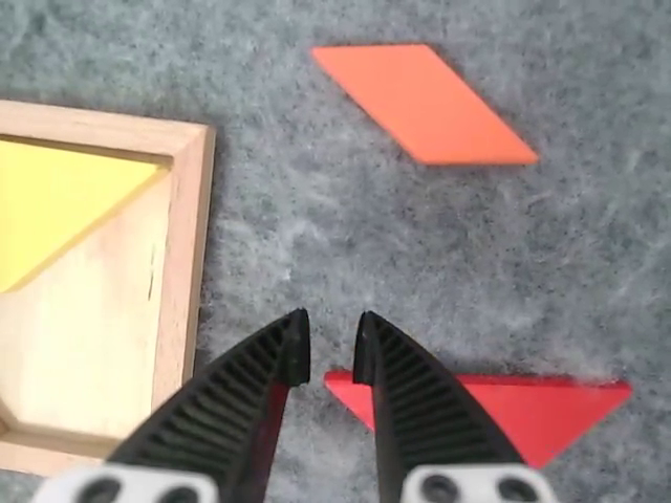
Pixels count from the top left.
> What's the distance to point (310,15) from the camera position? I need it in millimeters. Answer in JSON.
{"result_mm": 151}
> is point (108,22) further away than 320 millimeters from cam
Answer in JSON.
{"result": false}
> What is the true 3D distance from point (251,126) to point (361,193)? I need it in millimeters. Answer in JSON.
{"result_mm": 42}
